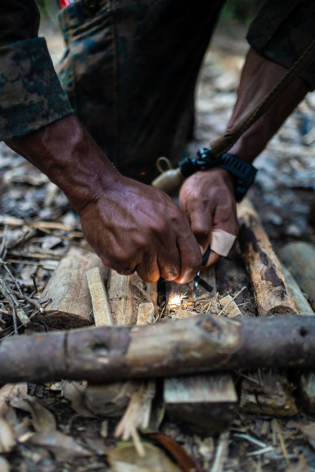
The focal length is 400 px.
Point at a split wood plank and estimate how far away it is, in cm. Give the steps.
Position in the image: (267, 305)
Opposite edges: (246, 198), (275, 415)
Span in the image = sqrt((275 - 246)**2 + (415 - 198)**2) = 219 px
Physical span ~ 20.1 cm
Depth = focal length * physical span / span in the image = 400 * 20.1 / 219 = 36.7 cm
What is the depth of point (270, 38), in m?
0.439
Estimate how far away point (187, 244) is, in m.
0.359
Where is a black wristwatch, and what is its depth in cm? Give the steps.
Position in the image: (224, 163)
Opposite edges: (184, 157), (254, 177)
Span in the image = sqrt((254 - 184)**2 + (177 - 157)**2) = 73 px
Physical span ~ 8.3 cm
Depth = focal length * physical span / span in the image = 400 * 8.3 / 73 = 45.5 cm
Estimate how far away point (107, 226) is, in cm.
34.1
